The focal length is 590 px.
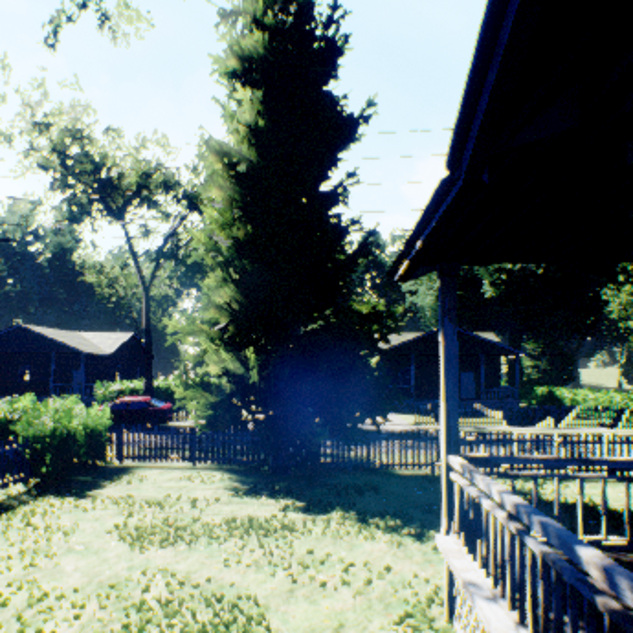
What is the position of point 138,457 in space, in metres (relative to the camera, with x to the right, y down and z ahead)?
(-5.98, 4.71, 18.84)

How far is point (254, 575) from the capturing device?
28.8 ft

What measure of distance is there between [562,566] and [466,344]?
43093mm

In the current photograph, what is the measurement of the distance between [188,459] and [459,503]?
43.5ft

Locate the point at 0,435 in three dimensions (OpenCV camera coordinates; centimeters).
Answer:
(-1015, 382, 1758)

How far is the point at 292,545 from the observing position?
1023 cm

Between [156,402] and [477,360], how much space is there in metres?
29.5

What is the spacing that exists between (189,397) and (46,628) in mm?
10635

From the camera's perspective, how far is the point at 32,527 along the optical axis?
10.8 metres

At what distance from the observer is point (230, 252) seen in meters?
16.6

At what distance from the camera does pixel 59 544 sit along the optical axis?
986 centimetres

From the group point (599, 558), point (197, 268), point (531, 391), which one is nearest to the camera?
point (599, 558)

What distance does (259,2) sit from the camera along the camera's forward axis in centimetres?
1705

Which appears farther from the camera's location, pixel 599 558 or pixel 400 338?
pixel 400 338

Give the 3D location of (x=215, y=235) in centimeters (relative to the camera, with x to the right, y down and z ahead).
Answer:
(-328, -257, 1849)

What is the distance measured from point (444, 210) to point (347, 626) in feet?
17.1

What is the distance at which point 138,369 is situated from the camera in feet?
183

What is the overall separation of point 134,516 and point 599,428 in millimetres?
29187

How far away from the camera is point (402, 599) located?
8133 millimetres

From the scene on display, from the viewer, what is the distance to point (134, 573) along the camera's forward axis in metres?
8.58

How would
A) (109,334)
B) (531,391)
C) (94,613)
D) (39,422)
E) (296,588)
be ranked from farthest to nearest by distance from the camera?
1. (531,391)
2. (109,334)
3. (39,422)
4. (296,588)
5. (94,613)

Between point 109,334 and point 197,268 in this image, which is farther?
point 109,334

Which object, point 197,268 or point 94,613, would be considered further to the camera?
point 197,268
